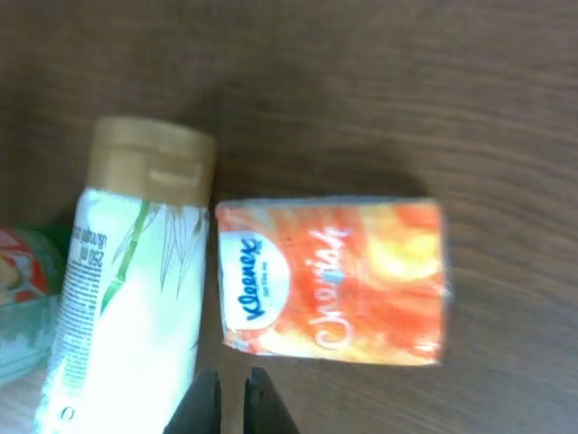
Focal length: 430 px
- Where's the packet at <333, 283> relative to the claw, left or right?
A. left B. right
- B
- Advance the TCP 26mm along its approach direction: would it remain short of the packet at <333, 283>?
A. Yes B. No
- A
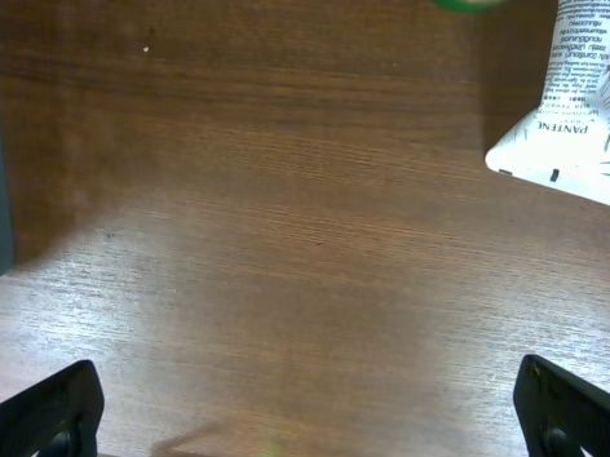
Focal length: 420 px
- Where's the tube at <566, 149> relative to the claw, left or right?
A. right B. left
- A
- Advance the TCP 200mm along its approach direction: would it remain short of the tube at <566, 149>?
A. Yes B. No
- B
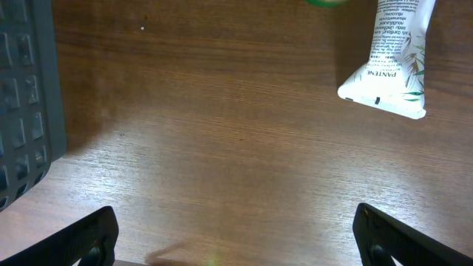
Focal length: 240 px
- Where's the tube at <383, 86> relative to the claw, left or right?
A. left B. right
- B
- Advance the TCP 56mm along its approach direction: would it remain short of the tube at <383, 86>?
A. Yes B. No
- A
